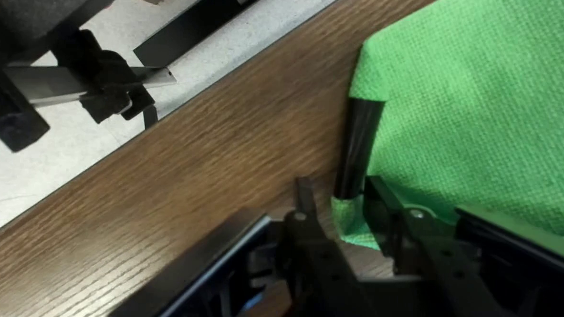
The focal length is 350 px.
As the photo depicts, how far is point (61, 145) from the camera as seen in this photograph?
3.266ft

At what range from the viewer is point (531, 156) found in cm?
15.5

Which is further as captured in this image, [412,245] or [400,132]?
[400,132]

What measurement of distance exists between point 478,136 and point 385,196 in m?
0.054

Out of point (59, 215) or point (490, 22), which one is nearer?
point (490, 22)

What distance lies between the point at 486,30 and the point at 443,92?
3.1cm

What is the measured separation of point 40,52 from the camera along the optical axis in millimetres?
157

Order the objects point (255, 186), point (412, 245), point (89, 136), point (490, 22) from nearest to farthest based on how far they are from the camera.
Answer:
point (412, 245) → point (490, 22) → point (255, 186) → point (89, 136)

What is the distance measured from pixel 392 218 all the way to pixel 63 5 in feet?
0.525

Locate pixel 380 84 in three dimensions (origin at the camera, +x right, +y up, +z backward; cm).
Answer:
(4.5, 3.4, -16.1)

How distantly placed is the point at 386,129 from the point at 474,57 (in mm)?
49

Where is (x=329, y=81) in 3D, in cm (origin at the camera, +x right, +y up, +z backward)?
(2.3, 3.8, -17.2)

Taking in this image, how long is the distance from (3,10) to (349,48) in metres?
0.149

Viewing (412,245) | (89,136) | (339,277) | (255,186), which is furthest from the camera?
(89,136)

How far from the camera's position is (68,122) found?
38.66 inches

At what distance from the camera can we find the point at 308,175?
185 millimetres

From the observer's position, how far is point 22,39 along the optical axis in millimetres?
148

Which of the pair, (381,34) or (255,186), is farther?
(255,186)

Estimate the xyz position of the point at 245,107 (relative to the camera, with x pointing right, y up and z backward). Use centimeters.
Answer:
(-1.8, 2.5, -17.6)

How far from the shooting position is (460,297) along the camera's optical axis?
0.081m

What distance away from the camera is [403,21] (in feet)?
0.524

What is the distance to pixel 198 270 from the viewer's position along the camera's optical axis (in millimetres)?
103

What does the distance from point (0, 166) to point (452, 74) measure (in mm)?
1236
